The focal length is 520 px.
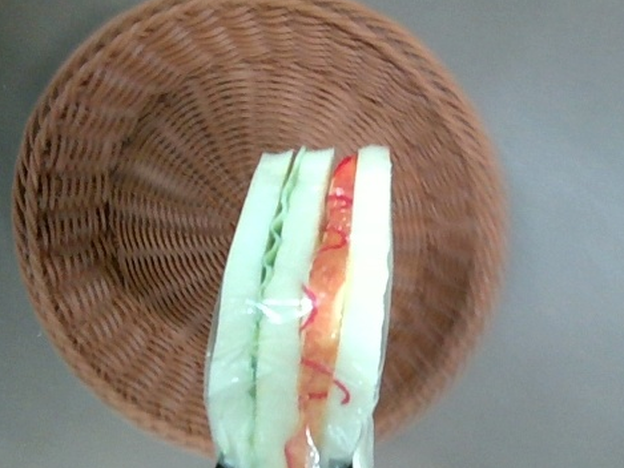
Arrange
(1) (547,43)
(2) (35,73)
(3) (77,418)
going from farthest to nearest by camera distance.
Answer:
1. (3) (77,418)
2. (2) (35,73)
3. (1) (547,43)

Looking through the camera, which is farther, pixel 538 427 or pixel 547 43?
pixel 538 427

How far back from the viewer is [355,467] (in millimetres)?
126

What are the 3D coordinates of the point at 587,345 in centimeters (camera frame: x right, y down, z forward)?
(19.8, 8.0, 35.1)

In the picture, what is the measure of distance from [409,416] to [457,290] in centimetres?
8.5

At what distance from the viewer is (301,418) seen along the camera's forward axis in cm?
12.6

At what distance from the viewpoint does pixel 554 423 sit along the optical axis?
0.36m

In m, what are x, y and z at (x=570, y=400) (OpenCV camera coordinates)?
(0.191, 0.123, 0.359)

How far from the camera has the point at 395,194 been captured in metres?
0.33

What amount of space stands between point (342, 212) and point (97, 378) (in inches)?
9.86

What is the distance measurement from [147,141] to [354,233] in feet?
0.76

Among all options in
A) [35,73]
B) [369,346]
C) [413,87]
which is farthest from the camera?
[35,73]

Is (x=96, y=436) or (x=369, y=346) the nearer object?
(x=369, y=346)

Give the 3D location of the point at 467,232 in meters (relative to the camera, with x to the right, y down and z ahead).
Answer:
(0.096, -0.001, 0.310)

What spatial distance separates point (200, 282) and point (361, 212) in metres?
0.23

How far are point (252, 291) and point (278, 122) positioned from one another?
0.684 feet

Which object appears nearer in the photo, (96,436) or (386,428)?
(386,428)

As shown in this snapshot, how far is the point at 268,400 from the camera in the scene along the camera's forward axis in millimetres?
127

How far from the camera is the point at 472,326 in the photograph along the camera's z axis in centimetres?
30.4

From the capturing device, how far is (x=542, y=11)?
0.32m

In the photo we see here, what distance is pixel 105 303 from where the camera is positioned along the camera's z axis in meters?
0.35

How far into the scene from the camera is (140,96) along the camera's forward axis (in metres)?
0.32

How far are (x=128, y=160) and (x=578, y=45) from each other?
294 millimetres
